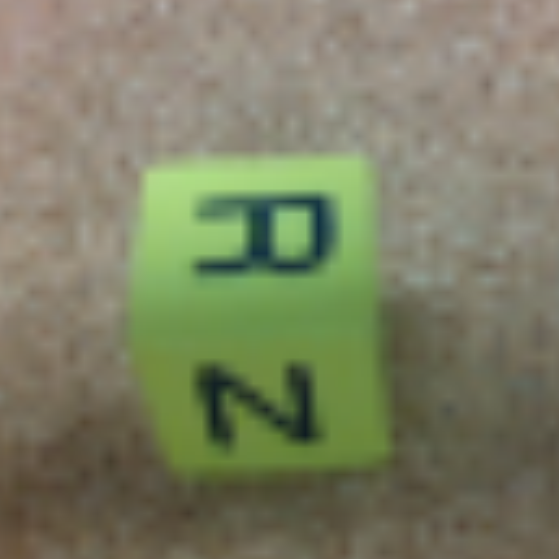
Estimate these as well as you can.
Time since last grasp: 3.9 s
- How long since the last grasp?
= The last grasp was 3.9 s ago.
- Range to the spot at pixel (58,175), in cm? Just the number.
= 25.3
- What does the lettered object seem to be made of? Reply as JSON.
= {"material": "plastic"}
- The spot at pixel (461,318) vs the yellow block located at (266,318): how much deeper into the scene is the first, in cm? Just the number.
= 5.0
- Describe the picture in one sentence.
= A yellow-green block with dark letters on two visible faces sits on a speckled beige-brown surface.
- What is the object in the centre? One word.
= Block
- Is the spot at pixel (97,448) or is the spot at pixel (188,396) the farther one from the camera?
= spot at pixel (97,448)
